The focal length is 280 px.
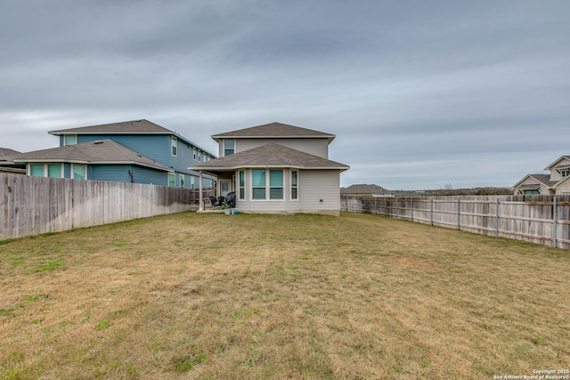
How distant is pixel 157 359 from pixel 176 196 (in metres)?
18.1

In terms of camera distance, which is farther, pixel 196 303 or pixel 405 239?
pixel 405 239

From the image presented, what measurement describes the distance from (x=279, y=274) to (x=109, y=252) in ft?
14.8

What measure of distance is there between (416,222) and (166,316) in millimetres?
16527

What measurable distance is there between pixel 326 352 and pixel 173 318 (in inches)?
72.5

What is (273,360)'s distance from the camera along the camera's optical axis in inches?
99.7

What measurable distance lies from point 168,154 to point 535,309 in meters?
24.9

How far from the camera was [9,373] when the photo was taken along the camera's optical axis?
7.42ft

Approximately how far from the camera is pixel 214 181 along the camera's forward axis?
1164 inches

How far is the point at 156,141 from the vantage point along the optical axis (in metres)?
23.9

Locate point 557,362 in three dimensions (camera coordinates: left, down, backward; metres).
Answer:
(-2.53, 1.60, -2.59)

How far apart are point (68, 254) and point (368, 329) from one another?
681 cm

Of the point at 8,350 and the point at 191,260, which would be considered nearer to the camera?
the point at 8,350

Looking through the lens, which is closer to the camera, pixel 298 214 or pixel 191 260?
pixel 191 260

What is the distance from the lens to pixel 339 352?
2.67 m

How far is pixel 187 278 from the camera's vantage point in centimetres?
477

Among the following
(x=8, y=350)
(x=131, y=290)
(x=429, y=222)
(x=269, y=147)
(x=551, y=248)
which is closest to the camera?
(x=8, y=350)

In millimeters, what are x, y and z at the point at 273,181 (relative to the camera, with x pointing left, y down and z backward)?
(649, -520, -16297)

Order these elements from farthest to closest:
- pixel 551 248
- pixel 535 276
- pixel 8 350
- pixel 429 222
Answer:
pixel 429 222 → pixel 551 248 → pixel 535 276 → pixel 8 350

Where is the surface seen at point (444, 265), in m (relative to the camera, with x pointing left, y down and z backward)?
(-3.52, 1.67, -6.15)

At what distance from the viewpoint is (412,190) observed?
218 feet

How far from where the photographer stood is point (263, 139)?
71.3 ft

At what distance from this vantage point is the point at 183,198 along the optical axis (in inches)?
814
